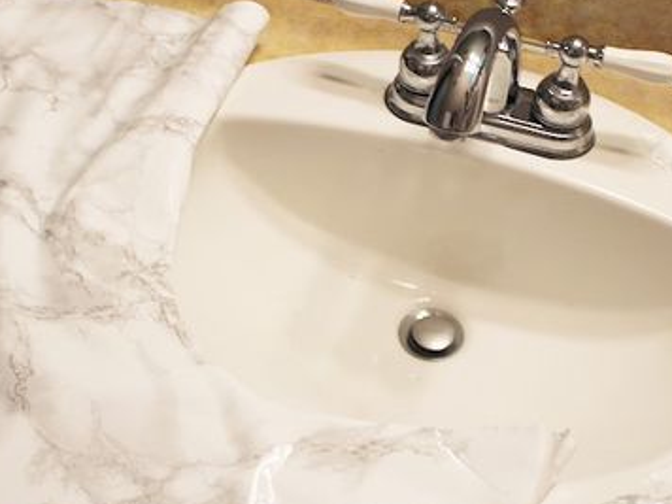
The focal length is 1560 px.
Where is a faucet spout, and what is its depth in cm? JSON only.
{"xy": [476, 74], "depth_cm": 101.9}
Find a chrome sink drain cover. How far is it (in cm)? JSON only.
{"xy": [431, 335], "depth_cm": 116.3}
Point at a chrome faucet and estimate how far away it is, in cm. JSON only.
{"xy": [495, 76], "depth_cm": 109.5}
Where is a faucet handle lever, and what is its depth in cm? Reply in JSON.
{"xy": [620, 59], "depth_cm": 108.6}
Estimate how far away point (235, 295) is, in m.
1.144
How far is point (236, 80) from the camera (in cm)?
117.3
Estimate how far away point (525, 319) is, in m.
1.160
